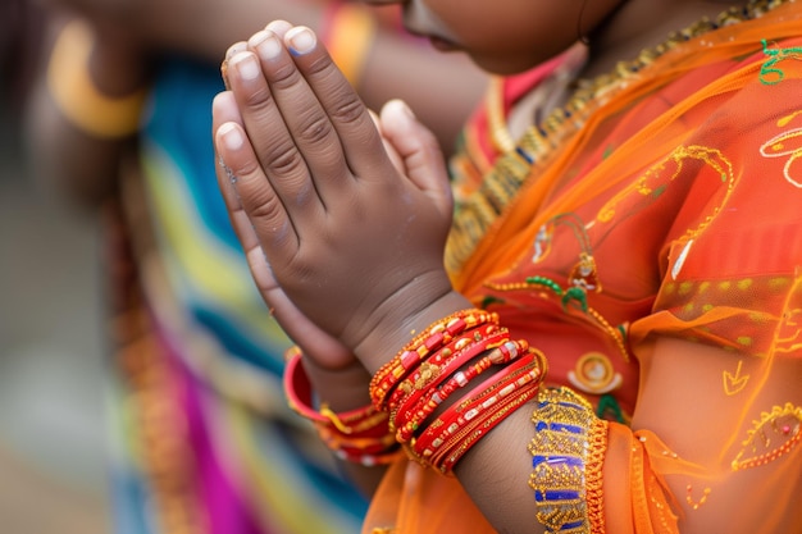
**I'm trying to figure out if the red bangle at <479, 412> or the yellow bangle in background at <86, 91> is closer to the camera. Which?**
The red bangle.

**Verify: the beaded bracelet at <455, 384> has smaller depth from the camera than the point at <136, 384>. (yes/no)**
Yes.

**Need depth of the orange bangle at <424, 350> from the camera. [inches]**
19.6 in.

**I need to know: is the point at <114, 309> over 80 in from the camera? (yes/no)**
No.

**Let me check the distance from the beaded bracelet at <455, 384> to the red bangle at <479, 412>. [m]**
0.012 m.

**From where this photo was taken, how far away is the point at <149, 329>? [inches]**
35.2 in.

